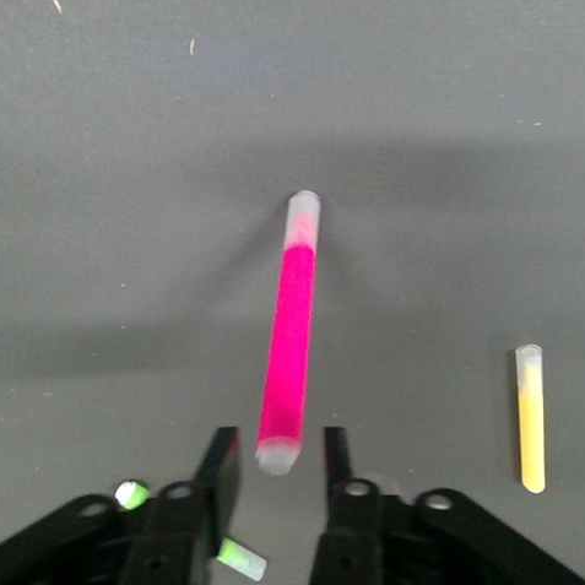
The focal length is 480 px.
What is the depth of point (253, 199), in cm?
24.3
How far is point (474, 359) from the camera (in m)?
0.31
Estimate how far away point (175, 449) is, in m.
0.31
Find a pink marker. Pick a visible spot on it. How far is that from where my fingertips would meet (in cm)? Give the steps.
Where the fingertips would meet: pixel (281, 475), depth ≈ 16.4 cm
Pink marker: pixel (279, 444), depth ≈ 14.1 cm
Forward = object depth - fingertip depth = 14.1 - 16.4 = -2.3 cm
Right of the fingertips ≈ 0.1 cm
Down from the fingertips ≈ -1.8 cm
Total distance = √(forward² + right² + down²) = √((-2.3)² + 0.1² + (-1.8)²) = 2.9 cm
